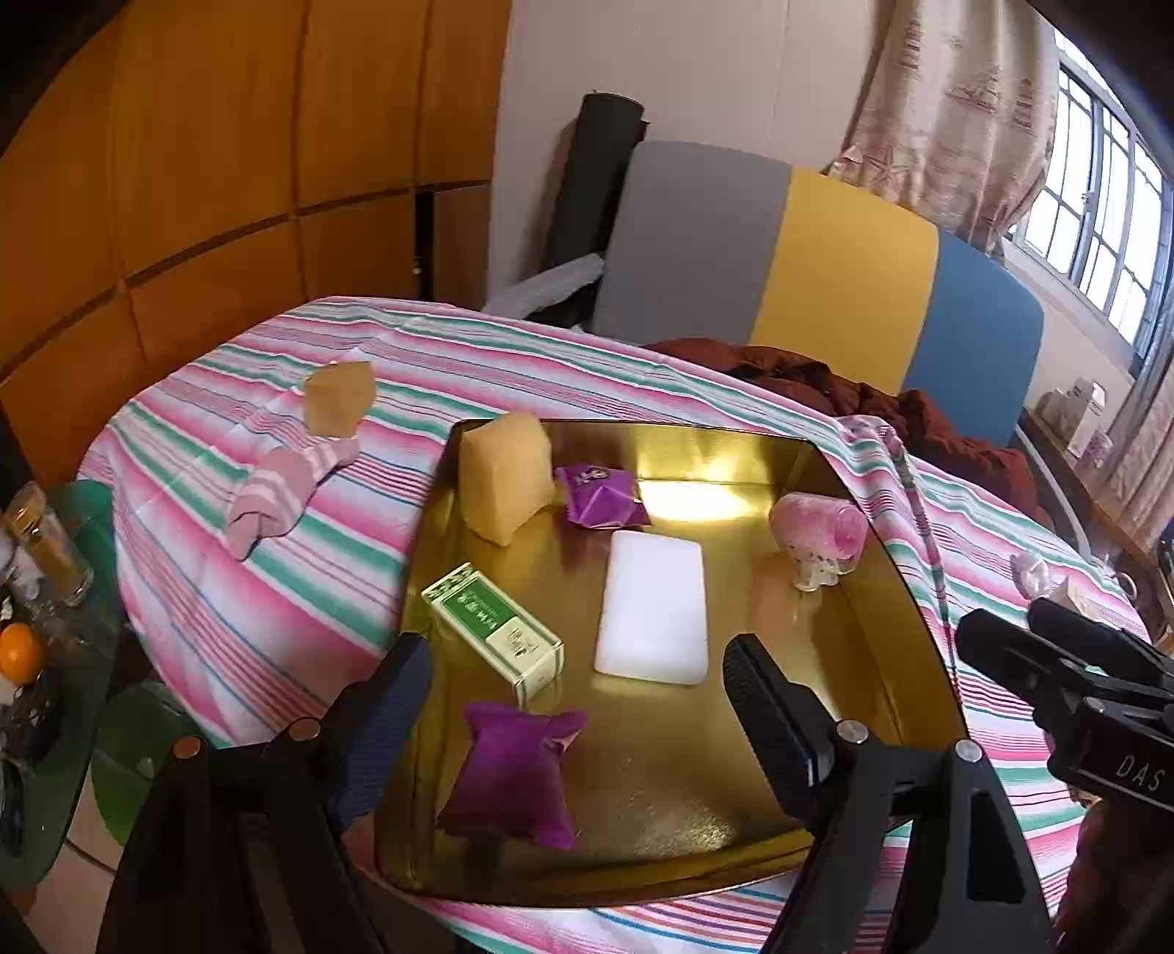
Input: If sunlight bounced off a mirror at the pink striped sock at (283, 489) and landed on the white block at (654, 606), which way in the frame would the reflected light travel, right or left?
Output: Right.
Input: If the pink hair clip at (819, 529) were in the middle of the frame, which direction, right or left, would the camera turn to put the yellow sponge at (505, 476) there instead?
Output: Left.
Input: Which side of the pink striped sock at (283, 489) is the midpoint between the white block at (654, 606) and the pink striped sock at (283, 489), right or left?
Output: Right.
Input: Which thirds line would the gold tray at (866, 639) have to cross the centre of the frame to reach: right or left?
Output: Left.
